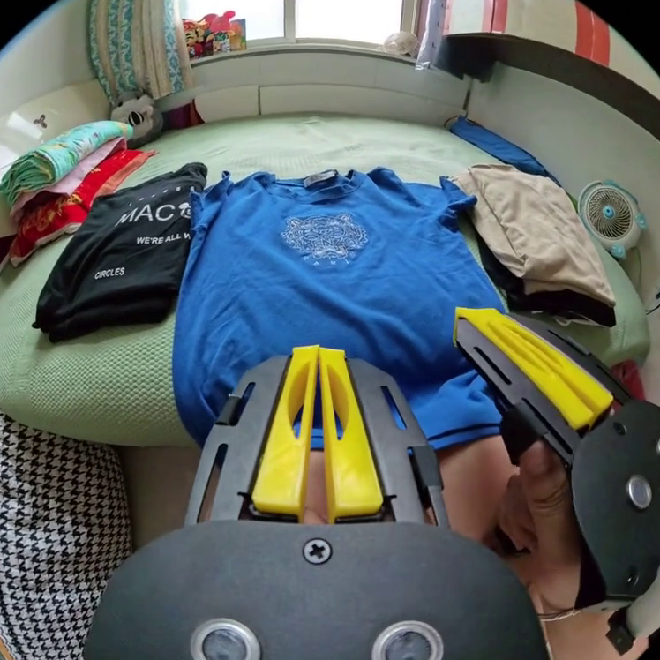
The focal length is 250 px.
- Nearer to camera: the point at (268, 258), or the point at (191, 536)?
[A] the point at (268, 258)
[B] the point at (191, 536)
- B
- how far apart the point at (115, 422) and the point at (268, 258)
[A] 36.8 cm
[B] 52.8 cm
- A
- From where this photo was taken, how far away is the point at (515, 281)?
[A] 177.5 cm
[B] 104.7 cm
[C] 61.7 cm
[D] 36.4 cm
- D
